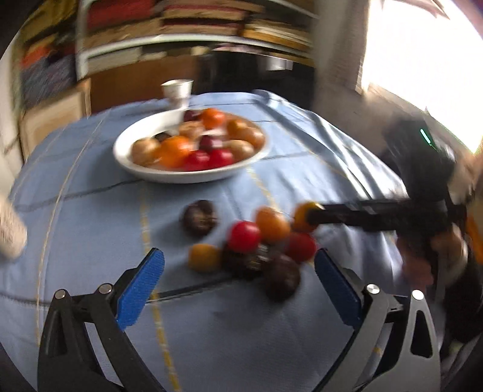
the dark fruit @ <198, 219> - width = 3.6 centimetres
nearest pick (the white oval plate, the paper cup @ <177, 90>) = the white oval plate
dist the dark fruit @ <198, 219> to the white oval plate @ <163, 121> = 27.5 centimetres
